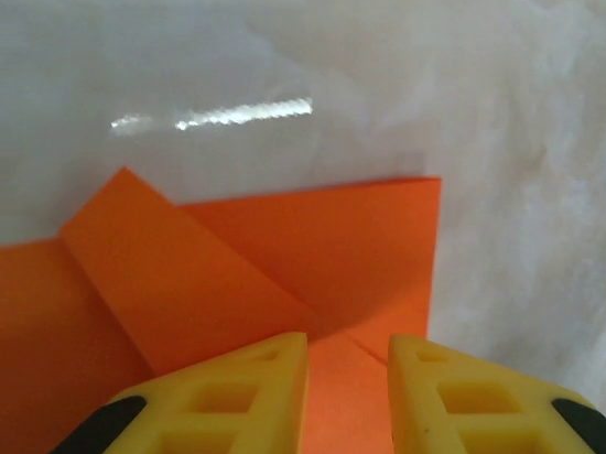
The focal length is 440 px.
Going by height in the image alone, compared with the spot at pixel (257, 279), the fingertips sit lower.
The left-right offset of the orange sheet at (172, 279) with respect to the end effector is 3.0 cm left.
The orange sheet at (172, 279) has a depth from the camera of 7.3 cm.
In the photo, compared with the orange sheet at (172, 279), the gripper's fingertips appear lower.
